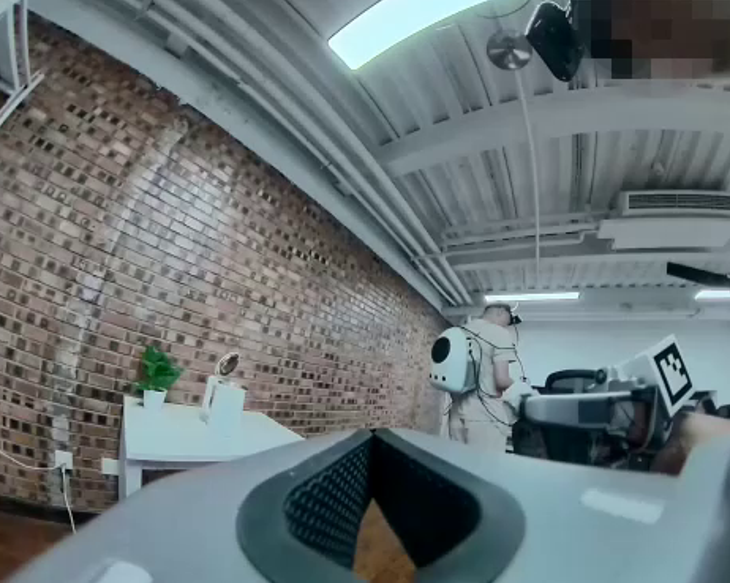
**What's the depth of the spot at (492, 250) in this frame, in m?**
About 2.39 meters.

**the depth at the spot at (184, 185), in m?**
About 1.08 meters.

**Along the viewing direction, how far away is the spot at (275, 395), in m?**
About 1.44 meters.

**which is nearer, the spot at (261, 250) or the spot at (157, 381)**
The spot at (157, 381).

**What's the z-distance of the spot at (555, 135) from the camera, in m?**
About 1.11 meters.

